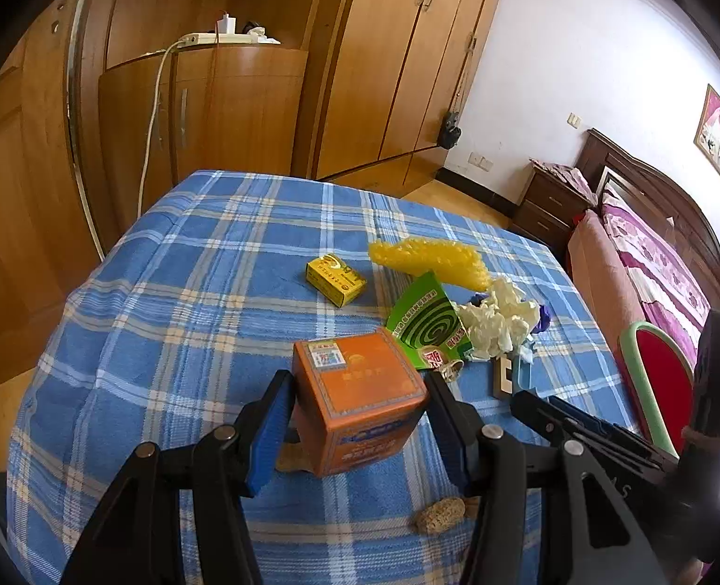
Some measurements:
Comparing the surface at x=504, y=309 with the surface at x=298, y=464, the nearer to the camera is the surface at x=298, y=464.
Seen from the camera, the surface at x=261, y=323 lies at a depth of 7.4 inches.
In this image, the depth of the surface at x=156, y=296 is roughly 7.0 inches.
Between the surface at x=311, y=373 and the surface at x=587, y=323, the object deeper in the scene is the surface at x=587, y=323.
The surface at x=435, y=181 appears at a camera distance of 82.6 inches.
